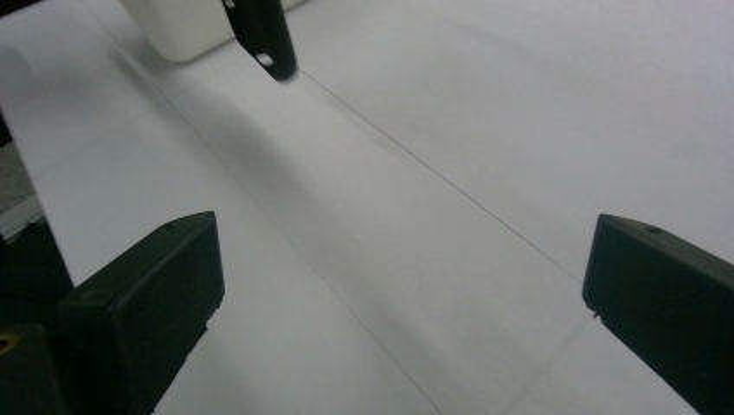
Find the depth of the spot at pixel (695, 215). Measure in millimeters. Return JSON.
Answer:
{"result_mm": 194}
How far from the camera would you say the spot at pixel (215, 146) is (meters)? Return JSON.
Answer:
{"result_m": 0.261}
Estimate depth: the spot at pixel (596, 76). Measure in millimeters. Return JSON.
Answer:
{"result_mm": 255}
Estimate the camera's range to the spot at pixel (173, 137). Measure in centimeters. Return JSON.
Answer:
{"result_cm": 27.1}
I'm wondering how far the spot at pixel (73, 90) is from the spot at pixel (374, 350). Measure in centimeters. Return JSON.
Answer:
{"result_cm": 32.8}
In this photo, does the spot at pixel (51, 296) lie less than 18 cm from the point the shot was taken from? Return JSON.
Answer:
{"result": false}
